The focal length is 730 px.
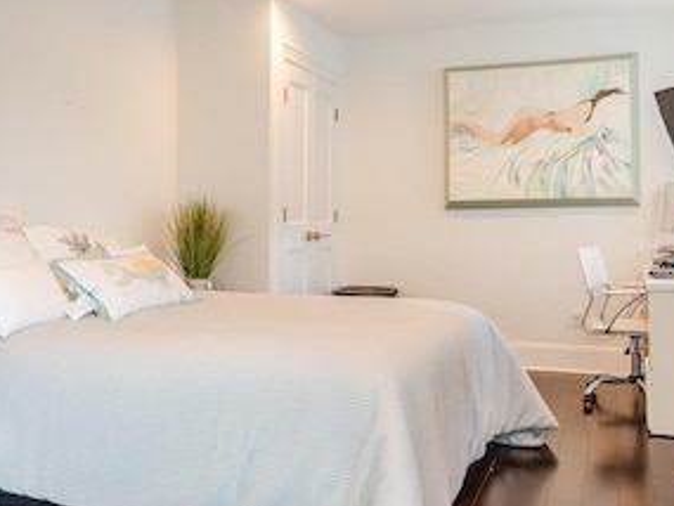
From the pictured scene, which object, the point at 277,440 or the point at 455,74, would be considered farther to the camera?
the point at 455,74

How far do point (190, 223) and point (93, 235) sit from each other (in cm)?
82

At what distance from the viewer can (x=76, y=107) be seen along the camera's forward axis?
12.8 feet

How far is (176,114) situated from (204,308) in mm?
1945

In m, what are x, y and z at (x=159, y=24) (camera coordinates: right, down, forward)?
(-1.10, -1.44, 4.53)

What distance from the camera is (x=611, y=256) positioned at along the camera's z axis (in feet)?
16.2

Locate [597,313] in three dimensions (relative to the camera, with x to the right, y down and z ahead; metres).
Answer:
(1.79, 0.41, 4.94)

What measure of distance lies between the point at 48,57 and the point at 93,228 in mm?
925

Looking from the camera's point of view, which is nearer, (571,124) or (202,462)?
(202,462)

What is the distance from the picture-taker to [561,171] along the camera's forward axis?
5022 mm

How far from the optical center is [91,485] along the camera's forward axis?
7.97 ft

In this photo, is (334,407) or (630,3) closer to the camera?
(334,407)

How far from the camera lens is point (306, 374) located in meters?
2.20

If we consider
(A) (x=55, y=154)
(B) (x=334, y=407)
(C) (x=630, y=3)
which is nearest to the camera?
(B) (x=334, y=407)

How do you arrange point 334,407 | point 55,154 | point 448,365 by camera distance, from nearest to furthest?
point 334,407 → point 448,365 → point 55,154

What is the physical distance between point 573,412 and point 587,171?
176 centimetres

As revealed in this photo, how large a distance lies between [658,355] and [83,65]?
335cm

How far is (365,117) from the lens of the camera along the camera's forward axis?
18.3ft

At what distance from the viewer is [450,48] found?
209 inches

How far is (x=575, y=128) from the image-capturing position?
4.97 meters

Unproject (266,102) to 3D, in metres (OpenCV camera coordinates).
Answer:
(-0.43, -0.94, 4.48)

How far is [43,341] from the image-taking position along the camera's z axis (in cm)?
258

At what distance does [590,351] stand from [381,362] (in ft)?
10.7
